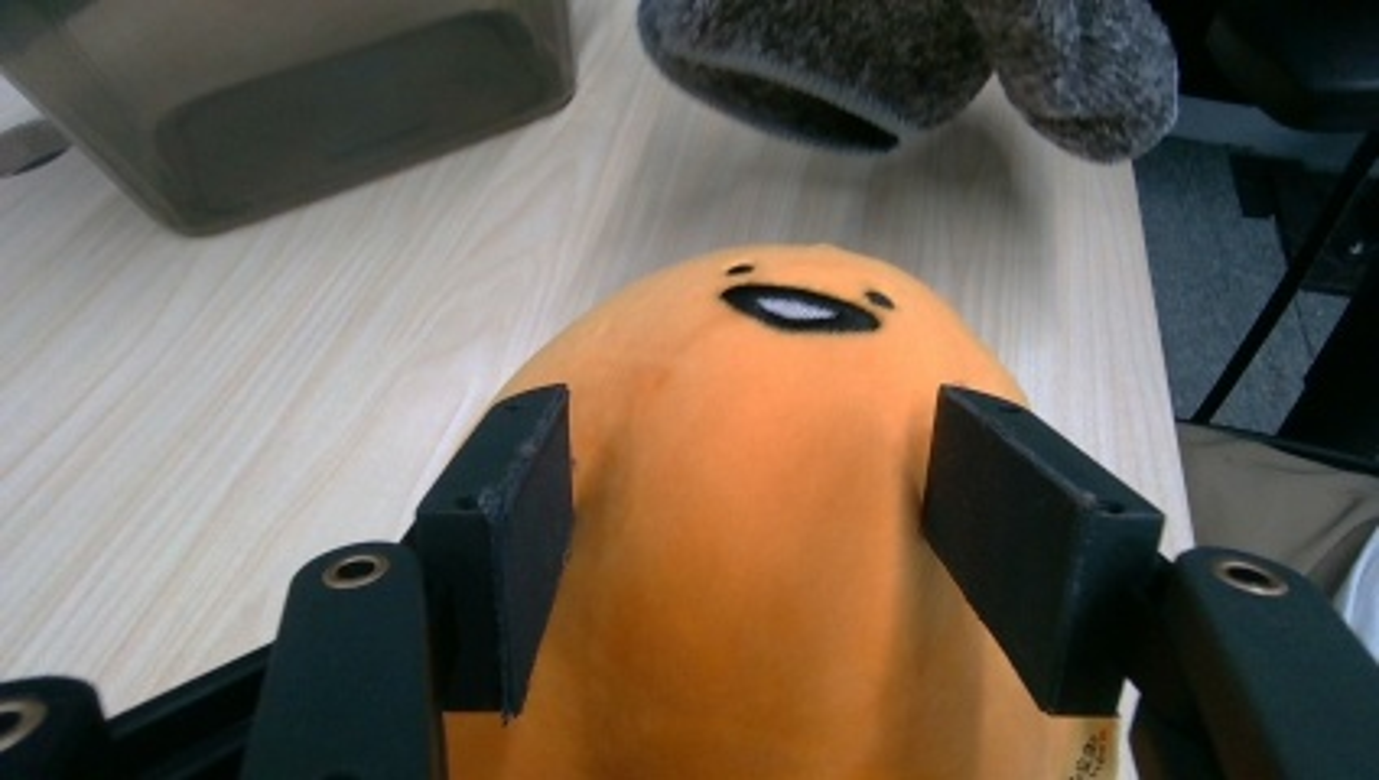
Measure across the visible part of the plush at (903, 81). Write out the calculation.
Actual span ≈ 15.3 cm
Endpoints: (671, 81), (1175, 81)
Span in the image = 1175 − 671 = 504 px
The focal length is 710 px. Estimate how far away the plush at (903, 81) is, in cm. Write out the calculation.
Distance = focal length × actual span / span in the image = 710 × 15.3 / 504 = 21.6 cm
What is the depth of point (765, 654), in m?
0.078
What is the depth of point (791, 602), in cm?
7.7
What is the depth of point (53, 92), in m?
0.241
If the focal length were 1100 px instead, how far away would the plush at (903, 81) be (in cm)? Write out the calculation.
Distance = focal length × actual span / span in the image = 1100 × 15.3 / 504 = 33.4 cm
